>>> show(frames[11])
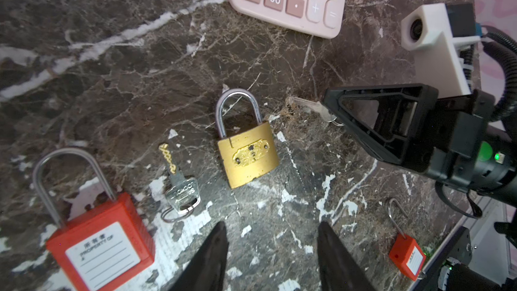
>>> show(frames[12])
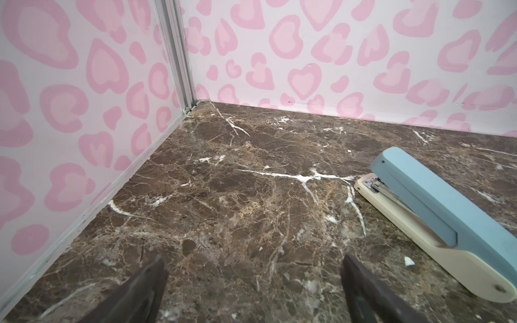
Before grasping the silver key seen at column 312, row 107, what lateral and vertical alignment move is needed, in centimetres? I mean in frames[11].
4.4 cm right, 0.3 cm up
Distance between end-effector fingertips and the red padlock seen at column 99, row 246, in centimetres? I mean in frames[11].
~10.7 cm
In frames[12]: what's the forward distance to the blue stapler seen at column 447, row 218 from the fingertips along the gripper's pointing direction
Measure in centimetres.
~6.9 cm
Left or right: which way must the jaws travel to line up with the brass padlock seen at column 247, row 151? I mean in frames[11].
left
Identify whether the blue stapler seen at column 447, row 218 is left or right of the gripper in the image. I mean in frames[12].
right
